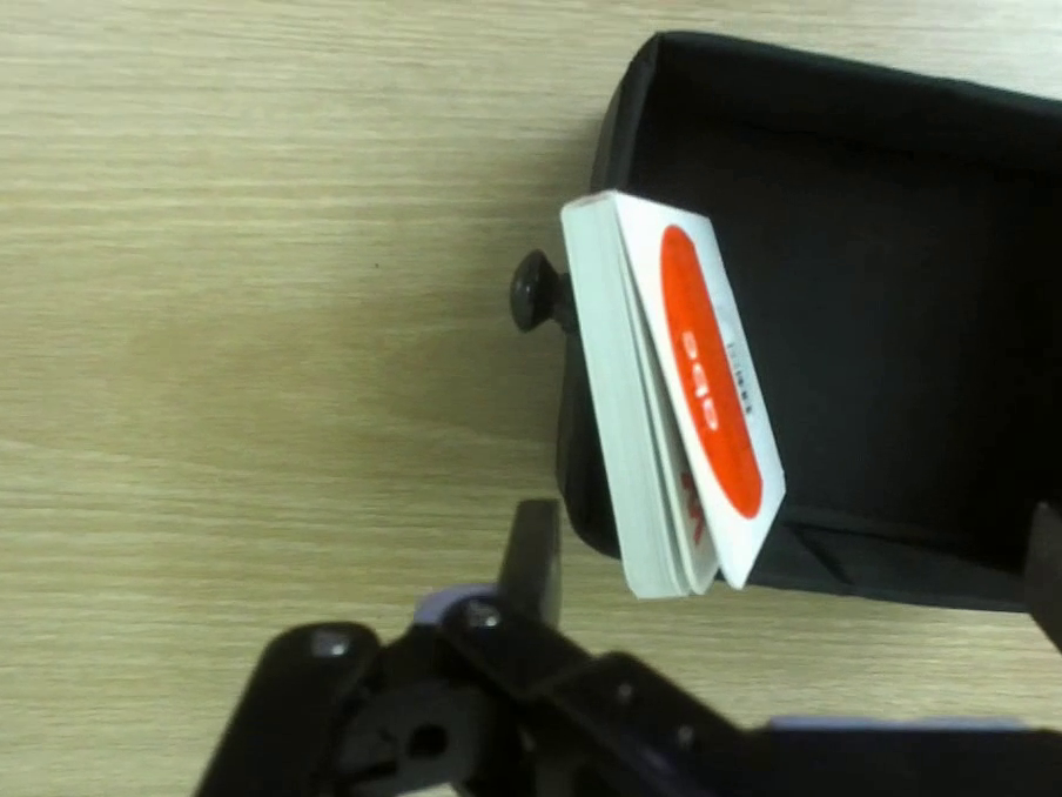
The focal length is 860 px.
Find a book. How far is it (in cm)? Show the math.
Location: (678, 397)
Edges: (644, 200), (714, 580)
Span in the image = √((714 − 644)² + (580 − 200)²) = 386 px
Physical span ≈ 8.8 cm
Distance from the camera = focal length × physical span ÷ span in the image = 860 × 8.8 ÷ 386 = 19.6 cm
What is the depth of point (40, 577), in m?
0.29
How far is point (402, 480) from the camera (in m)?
0.29
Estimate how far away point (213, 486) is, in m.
0.29
